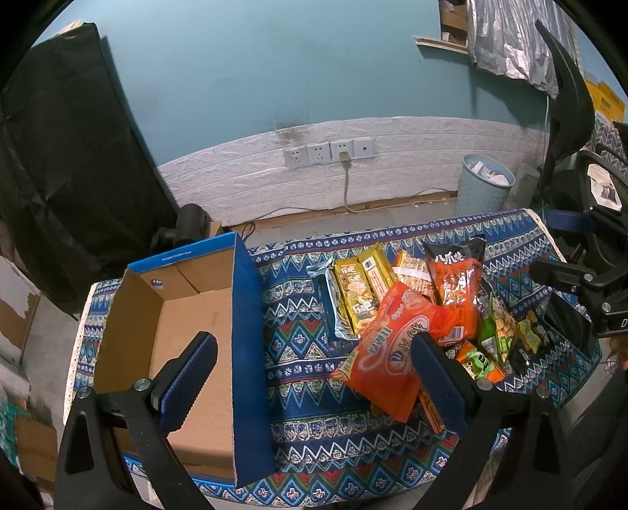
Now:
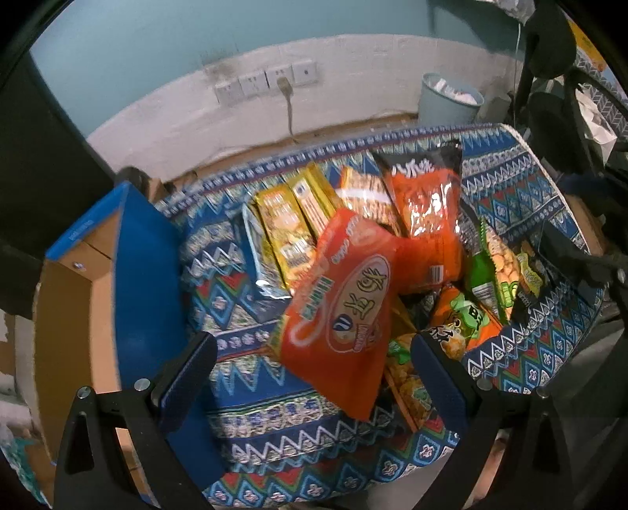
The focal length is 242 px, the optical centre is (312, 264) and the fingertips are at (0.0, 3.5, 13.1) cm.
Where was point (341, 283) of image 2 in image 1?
[397, 332]
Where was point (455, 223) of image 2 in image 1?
[474, 297]
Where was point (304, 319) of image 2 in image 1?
[370, 353]
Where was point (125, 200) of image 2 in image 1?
[235, 245]
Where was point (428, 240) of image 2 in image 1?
[454, 308]
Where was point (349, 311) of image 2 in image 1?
[401, 349]
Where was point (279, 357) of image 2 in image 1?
[349, 378]
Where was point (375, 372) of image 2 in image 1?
[413, 392]
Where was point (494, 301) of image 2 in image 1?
[495, 349]
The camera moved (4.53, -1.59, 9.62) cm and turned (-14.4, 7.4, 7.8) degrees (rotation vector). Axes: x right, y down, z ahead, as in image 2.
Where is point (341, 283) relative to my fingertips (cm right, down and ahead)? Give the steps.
In image 1: (397, 332)
Lens distortion: too large to triangulate
Depth ≈ 16.4 cm
Right of the camera = (x − centre x) × depth ÷ focal length = (341 − 312) × 16.4 ÷ 242 = 2.0 cm
Down from the camera = (y − centre y) × depth ÷ focal length = (283 − 264) × 16.4 ÷ 242 = 1.3 cm
From the fingertips = (right, down, depth) − fingertips = (2.0, 1.3, 16.4) − (0.0, 3.5, 13.1) = (2.0, -2.2, 3.3) cm
Would the fingertips close on that exact spot? no
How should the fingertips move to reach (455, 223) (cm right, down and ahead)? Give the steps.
In image 1: (474, 297)
Lens distortion: too large to triangulate
Depth ≈ 17.2 cm
Right of the camera ≈ 11.7 cm
Down from the camera ≈ -3.4 cm
From the fingertips = (right, down, depth) − fingertips = (11.7, -3.4, 17.2) − (0.0, 3.5, 13.1) = (11.7, -6.9, 4.1) cm
Would the fingertips close on that exact spot? no
